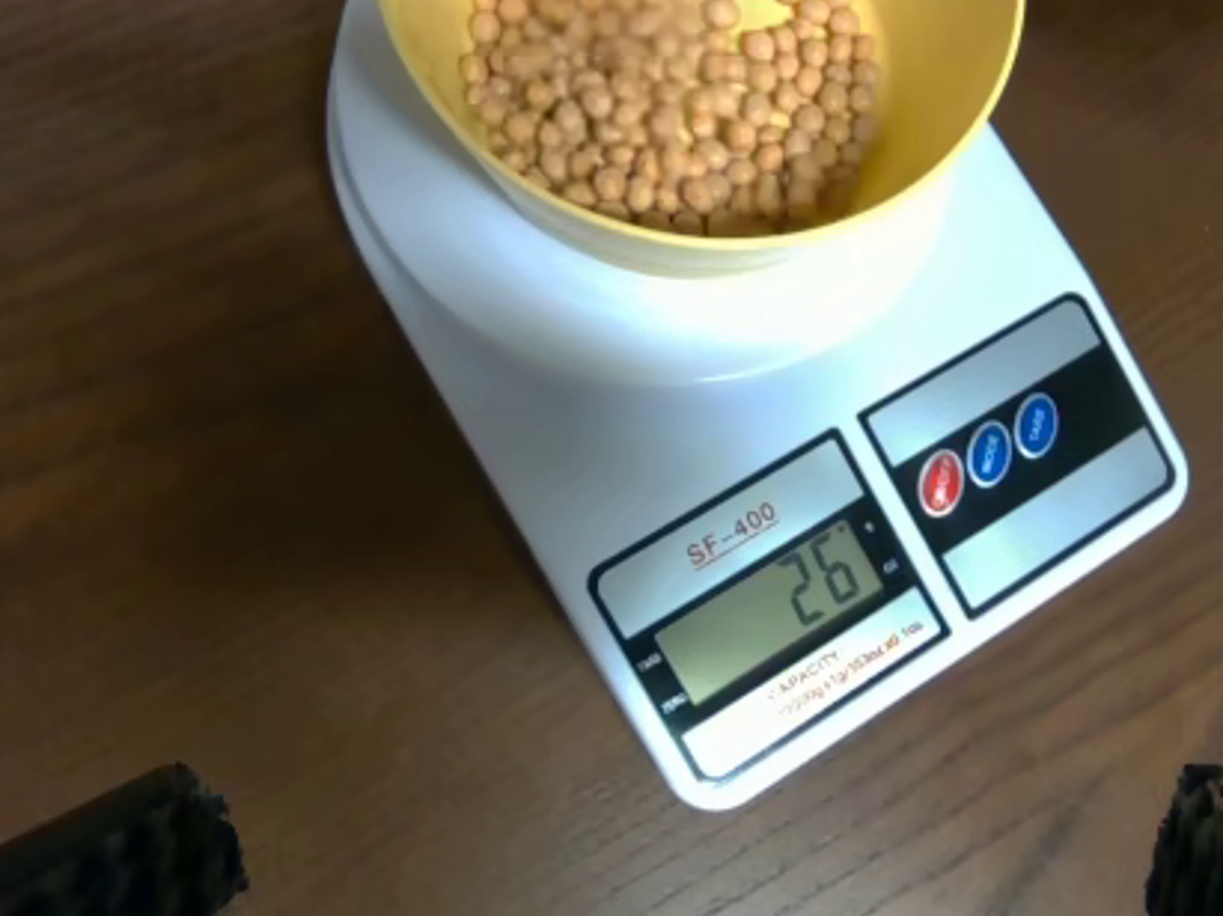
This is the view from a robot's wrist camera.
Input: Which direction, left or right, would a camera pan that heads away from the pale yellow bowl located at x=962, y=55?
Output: Left.
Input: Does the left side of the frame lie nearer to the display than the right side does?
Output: No.
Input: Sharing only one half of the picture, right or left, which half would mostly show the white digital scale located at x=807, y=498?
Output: Right.
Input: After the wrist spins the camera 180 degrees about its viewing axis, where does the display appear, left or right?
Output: Left.
